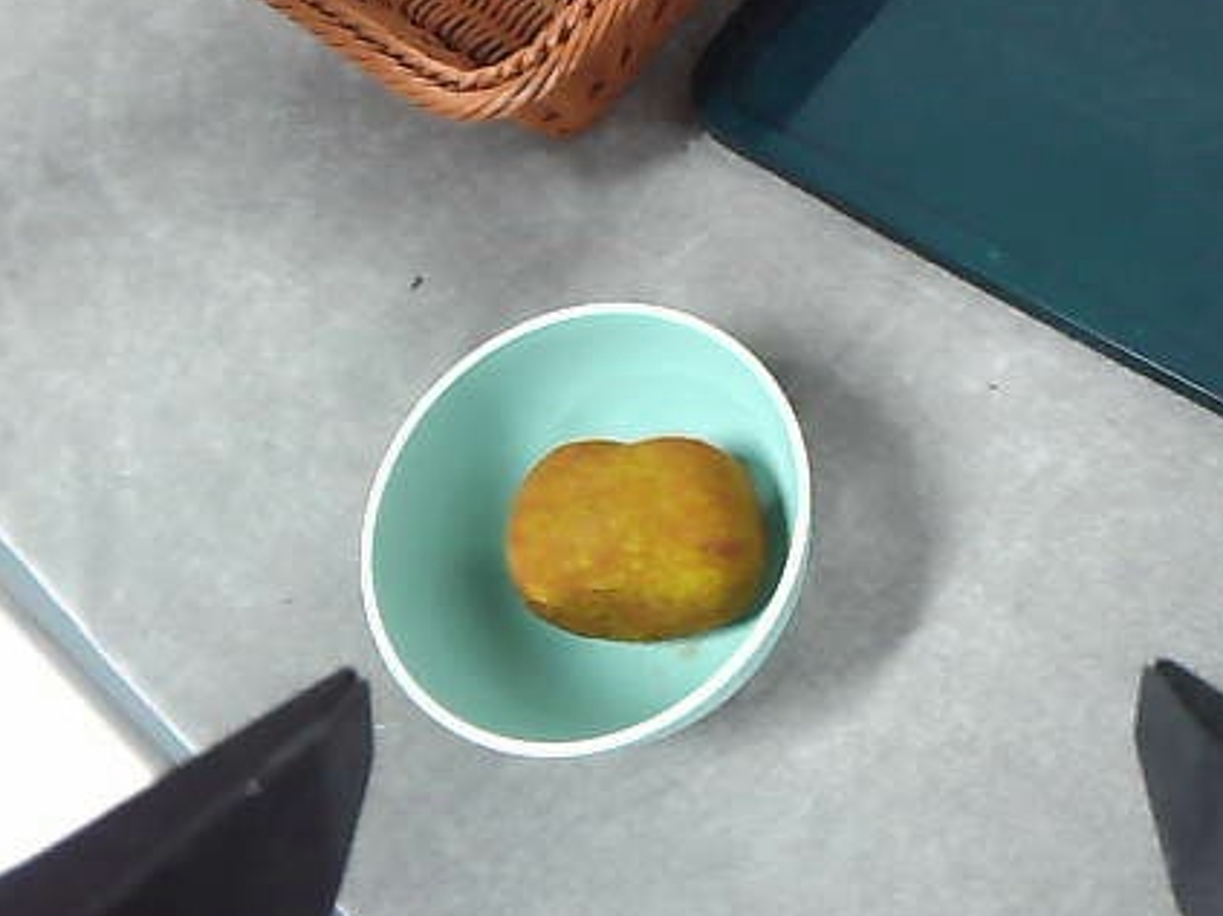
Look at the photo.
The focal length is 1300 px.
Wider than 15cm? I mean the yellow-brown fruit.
no

